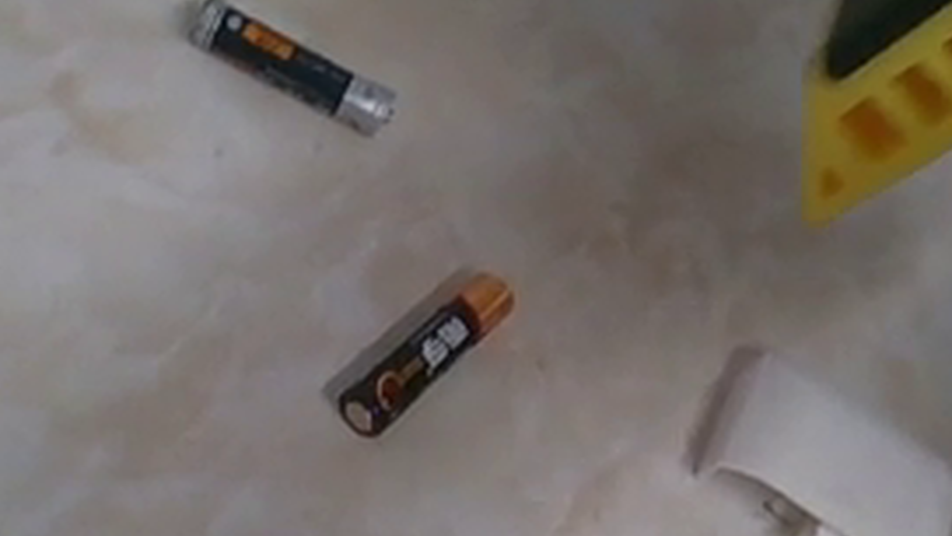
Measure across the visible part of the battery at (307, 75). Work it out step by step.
Physical size ≈ 4.3 cm
Endpoints: (198, 15), (388, 119)
Apparent size = sqrt((388 - 198)^2 + (119 - 15)^2) = 217 px
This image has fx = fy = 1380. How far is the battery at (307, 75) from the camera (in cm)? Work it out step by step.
Distance = focal length * physical size / apparent size = 1380 * 4.3 / 217 = 27.3 cm
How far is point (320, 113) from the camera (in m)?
0.28
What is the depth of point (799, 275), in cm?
31.4
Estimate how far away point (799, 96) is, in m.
0.34
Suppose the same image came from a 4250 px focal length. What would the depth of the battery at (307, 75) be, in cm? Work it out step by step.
Distance = focal length * physical size / apparent size = 4250 * 4.3 / 217 = 84.2 cm
